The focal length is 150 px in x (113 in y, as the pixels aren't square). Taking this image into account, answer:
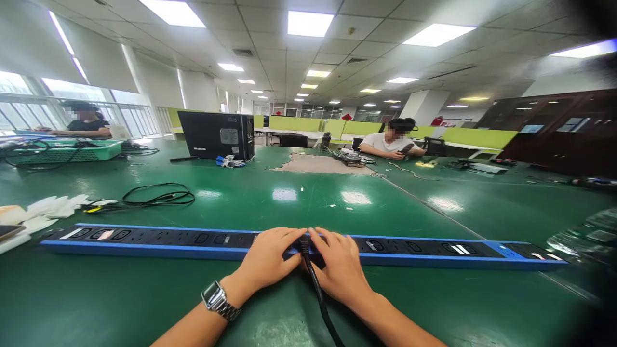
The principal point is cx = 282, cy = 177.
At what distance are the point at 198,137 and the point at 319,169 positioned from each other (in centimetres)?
82.1

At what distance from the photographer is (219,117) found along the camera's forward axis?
0.871m

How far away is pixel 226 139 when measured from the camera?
3.113 ft

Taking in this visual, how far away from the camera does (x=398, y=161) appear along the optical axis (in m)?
1.495

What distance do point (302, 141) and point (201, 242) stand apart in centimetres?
208.9

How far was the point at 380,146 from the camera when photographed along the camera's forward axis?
1.712 m

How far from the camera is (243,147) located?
3.147ft

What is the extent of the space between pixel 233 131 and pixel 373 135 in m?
1.515

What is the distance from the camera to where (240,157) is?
3.320ft

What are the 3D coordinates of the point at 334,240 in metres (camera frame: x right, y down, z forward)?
(0.102, 0.166, 0.299)

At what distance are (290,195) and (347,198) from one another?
0.235m

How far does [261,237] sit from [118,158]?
1275 millimetres

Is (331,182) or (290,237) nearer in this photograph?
(290,237)

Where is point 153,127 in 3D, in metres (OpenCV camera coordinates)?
(-4.037, -2.047, 4.715)

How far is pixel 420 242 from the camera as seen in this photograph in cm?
35.5

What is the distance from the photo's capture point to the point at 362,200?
60.5 cm

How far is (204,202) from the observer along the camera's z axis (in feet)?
1.736

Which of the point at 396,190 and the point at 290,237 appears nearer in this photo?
the point at 290,237

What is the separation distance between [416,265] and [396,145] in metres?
1.809

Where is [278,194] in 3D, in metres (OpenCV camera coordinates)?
(-0.015, 0.095, 0.606)
